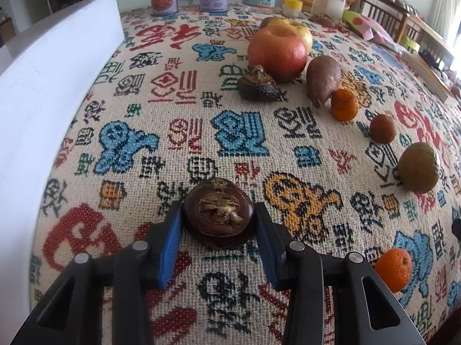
A gripper sweeps horizontally across the image from the right edge to the left edge. Which does it pass first, the sweet potato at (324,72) or the dark brown wrinkled fruit at (218,209)?
Answer: the sweet potato
If a zoomed-in crop is centered on the sweet potato and I want it on the dark brown wrinkled fruit at (218,209) instead, which way do I slide the crop, left or right?
Answer: left
If an ultrasonic sensor beside the lens pinged both, which echo would return first: the red apple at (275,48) or the dark brown wrinkled fruit at (218,209)?
Answer: the dark brown wrinkled fruit
